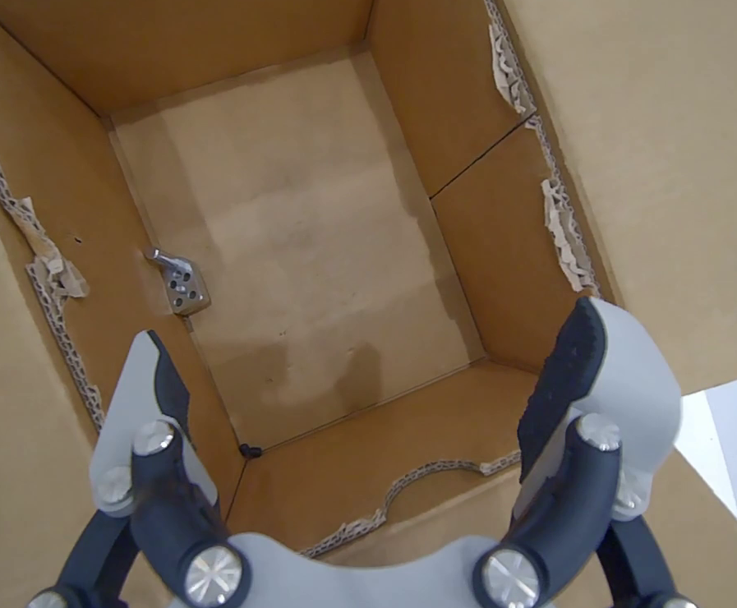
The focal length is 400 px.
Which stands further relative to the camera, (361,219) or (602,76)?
(361,219)

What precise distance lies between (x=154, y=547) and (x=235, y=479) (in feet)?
0.742

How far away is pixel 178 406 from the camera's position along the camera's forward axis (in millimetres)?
103

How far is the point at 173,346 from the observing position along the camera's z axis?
26.0 centimetres

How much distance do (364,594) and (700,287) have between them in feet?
0.649

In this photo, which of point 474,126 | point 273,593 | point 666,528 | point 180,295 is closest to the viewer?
point 273,593

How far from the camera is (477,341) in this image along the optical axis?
0.337 meters

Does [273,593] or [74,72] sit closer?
[273,593]

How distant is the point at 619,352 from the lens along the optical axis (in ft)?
0.276

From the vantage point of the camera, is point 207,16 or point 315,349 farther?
point 315,349

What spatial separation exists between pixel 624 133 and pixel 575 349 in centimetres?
13.2

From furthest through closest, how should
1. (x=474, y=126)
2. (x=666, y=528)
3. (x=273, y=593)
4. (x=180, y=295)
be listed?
1. (x=180, y=295)
2. (x=474, y=126)
3. (x=666, y=528)
4. (x=273, y=593)

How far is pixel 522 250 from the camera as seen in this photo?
0.757 ft

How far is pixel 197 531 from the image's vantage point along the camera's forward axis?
67 mm

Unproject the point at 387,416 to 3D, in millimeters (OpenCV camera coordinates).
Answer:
(12, 85, 295)

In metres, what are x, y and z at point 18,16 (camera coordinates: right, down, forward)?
(-0.176, -0.145, 0.184)

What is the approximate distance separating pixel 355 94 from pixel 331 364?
222 mm

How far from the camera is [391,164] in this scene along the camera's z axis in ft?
1.070

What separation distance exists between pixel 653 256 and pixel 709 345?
52 mm

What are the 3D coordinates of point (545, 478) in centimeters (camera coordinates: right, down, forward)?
(3.5, 3.5, 7.5)

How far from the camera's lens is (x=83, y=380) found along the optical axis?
6.14 inches

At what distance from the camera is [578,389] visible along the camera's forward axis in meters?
0.083

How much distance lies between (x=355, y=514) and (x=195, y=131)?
0.292m
